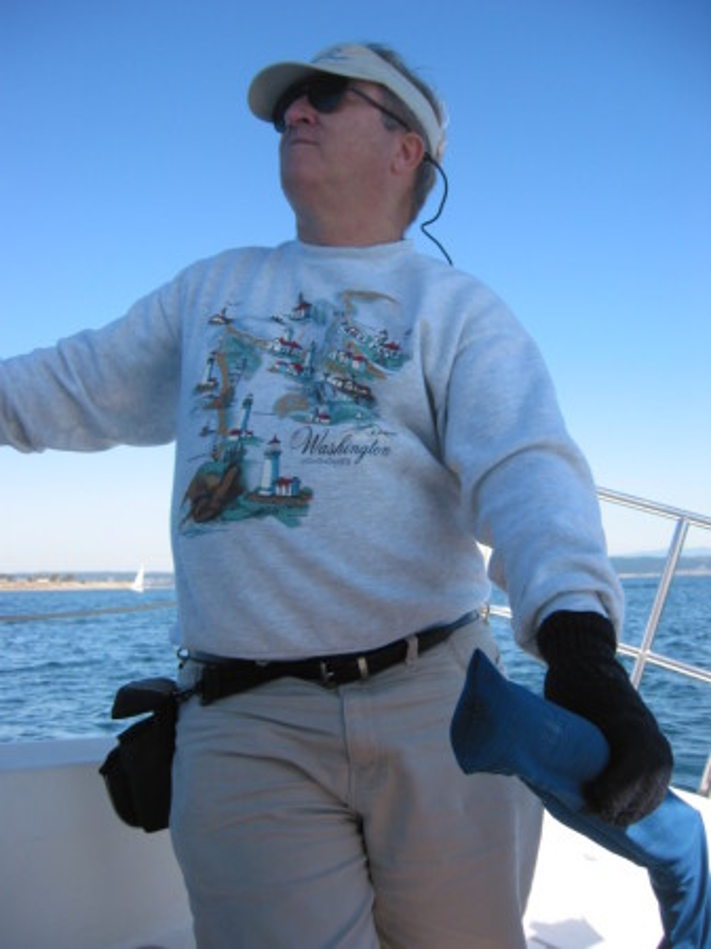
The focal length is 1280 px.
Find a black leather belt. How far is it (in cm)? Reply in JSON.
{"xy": [315, 667], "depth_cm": 161.5}
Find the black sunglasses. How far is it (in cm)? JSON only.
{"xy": [325, 100], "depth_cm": 186.4}
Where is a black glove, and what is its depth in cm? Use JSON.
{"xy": [610, 713], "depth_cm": 126.6}
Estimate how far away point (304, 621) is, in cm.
160.2
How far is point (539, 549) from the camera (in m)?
1.422
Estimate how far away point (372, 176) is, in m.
1.861
